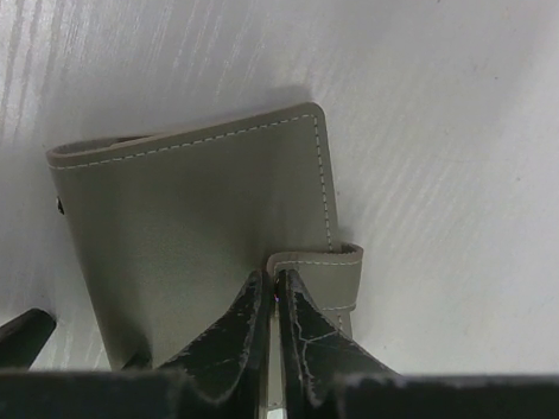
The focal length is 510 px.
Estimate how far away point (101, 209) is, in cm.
14.8
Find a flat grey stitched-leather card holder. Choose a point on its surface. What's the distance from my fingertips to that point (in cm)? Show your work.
Where the fingertips would meet: pixel (273, 279), depth ≈ 15.0 cm
Flat grey stitched-leather card holder: pixel (192, 208), depth ≈ 15.3 cm
Forward = object depth - fingertip depth = 15.3 - 15.0 = 0.3 cm
Right of the fingertips ≈ -2.4 cm
Down from the fingertips ≈ -2.1 cm
Straight-line distance = sqrt(forward^2 + right^2 + down^2) = sqrt(0.3^2 + (-2.4)^2 + (-2.1)^2) = 3.2 cm
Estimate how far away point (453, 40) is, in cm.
15.0
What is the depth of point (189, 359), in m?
0.083
